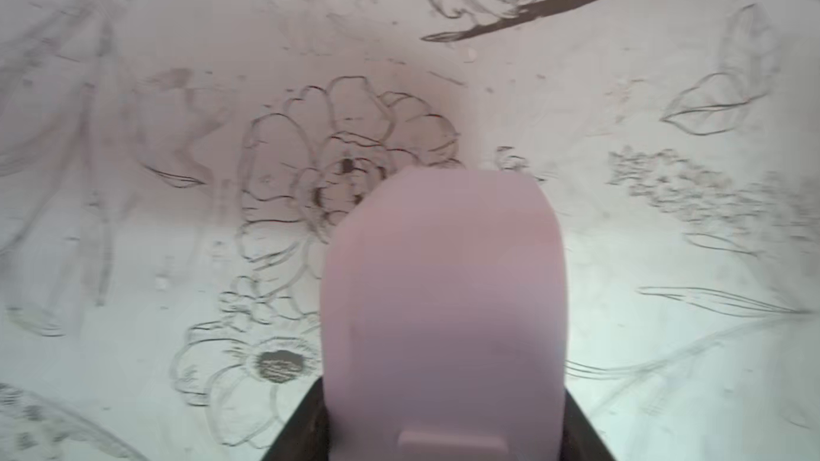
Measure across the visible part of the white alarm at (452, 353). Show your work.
True span: about 4.5 cm
Opposite edges: (322, 353), (565, 353)
Span in pixels = 565 - 322 = 243 px
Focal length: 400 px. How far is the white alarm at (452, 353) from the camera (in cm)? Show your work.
Distance from the camera = focal length * true span / span in pixels = 400 * 4.5 / 243 = 7.4 cm
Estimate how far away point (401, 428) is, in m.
0.074
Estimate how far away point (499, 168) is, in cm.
18.7
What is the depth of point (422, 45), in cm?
18.6
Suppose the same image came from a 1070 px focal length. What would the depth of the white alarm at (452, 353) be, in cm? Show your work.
Distance from the camera = focal length * true span / span in pixels = 1070 * 4.5 / 243 = 19.8 cm
